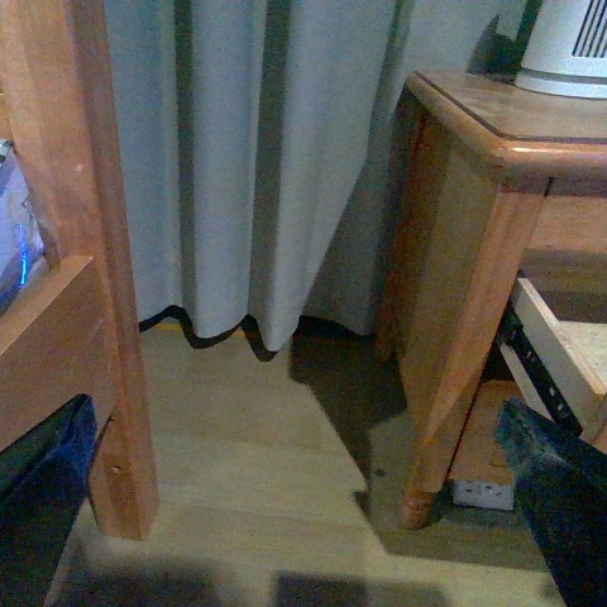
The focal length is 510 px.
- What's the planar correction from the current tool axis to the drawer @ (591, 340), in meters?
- 0.285m right, then 0.167m down
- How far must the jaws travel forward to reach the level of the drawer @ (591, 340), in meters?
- 0.280m
